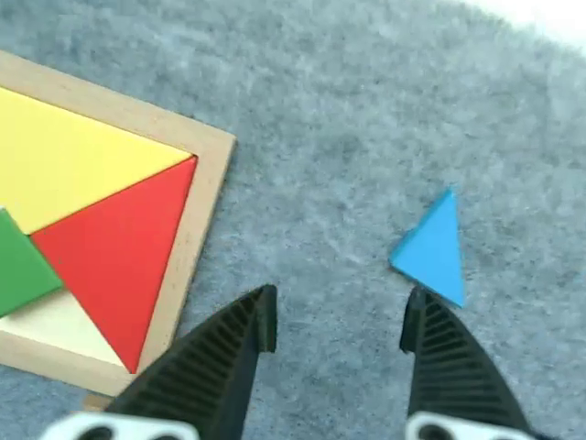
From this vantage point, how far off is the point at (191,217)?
~5.7 inches
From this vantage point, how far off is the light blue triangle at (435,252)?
~5.9 inches
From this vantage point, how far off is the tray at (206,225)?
~5.7 inches
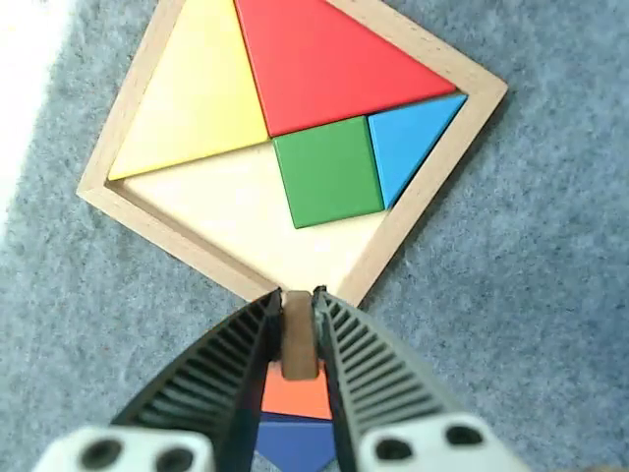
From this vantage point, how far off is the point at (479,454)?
~2.8 inches
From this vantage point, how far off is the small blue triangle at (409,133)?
~6.1 inches
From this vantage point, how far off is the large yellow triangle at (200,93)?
~6.5 inches
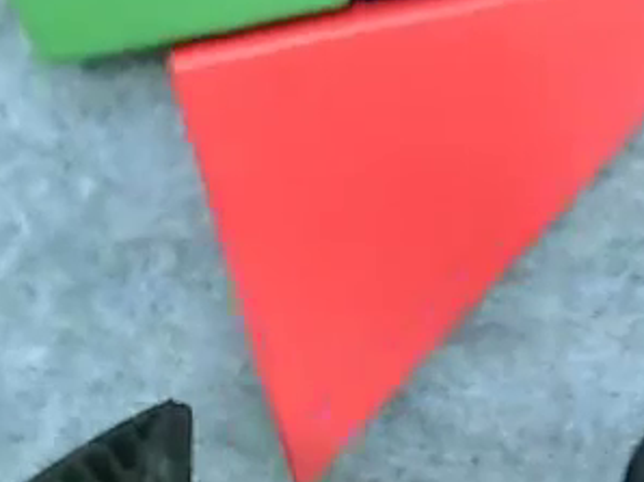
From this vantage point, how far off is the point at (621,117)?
~4.5 inches
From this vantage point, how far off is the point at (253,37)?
~4.2 inches
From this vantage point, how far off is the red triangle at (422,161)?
~4.5 inches
